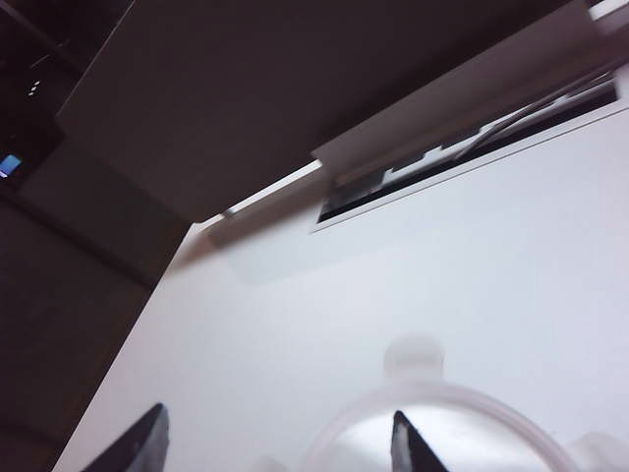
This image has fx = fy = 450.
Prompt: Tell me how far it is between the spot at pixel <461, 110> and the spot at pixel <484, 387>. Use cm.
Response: 33.2

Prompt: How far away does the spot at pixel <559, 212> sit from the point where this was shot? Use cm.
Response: 34.6

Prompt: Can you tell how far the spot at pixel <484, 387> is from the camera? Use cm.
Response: 30.5

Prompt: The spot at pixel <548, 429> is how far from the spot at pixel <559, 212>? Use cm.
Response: 16.4

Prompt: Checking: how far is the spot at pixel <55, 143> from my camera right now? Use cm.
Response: 284.0

